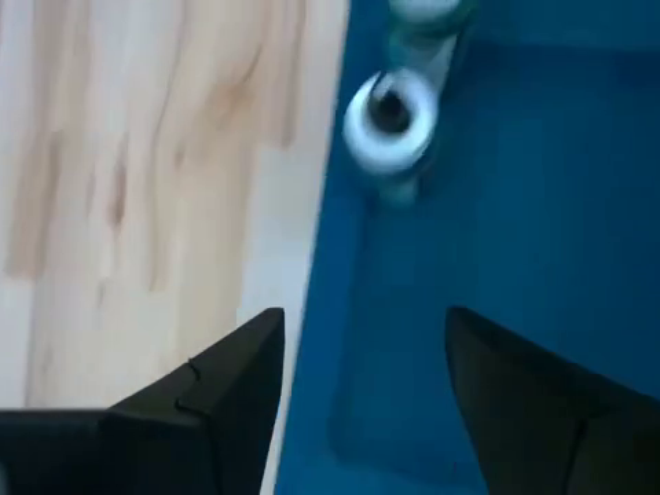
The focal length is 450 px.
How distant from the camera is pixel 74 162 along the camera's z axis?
0.871ft

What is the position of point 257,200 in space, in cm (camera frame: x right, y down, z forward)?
(-4.0, -2.6, 24.7)

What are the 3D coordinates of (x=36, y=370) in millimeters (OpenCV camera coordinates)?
(-180, 75, 268)

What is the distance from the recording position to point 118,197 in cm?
26.0

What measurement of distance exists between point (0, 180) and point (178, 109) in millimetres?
125

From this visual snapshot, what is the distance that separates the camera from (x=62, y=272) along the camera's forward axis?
0.266m

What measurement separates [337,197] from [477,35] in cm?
10.9

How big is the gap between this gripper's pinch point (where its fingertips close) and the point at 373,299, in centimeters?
12.7

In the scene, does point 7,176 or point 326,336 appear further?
point 7,176

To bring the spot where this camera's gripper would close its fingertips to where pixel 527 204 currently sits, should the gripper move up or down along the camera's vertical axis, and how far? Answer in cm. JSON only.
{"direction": "up", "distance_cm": 4.2}

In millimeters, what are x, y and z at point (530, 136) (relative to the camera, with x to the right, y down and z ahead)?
(101, -56, 224)

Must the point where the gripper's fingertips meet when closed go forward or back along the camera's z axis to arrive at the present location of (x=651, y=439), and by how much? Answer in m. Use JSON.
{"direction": "back", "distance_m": 0.063}

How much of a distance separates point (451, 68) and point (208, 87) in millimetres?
134

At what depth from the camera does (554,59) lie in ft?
0.728

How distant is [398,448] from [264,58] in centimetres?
22.3

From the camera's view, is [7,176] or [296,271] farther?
[7,176]

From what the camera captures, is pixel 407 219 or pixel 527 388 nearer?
pixel 527 388

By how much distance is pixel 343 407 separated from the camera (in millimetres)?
235

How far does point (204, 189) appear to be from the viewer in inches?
9.93

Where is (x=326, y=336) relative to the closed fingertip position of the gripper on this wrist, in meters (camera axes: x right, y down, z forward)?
(-0.011, 0.027, 0.128)

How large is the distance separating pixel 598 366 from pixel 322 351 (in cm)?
13.7

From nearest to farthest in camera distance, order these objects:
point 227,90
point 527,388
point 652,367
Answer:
point 527,388, point 652,367, point 227,90

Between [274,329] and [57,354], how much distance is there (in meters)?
0.238

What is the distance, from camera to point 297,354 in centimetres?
24.1

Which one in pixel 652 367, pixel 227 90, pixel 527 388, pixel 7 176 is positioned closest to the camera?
pixel 527 388

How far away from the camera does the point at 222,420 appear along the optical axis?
0.205ft

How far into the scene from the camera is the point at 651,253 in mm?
213
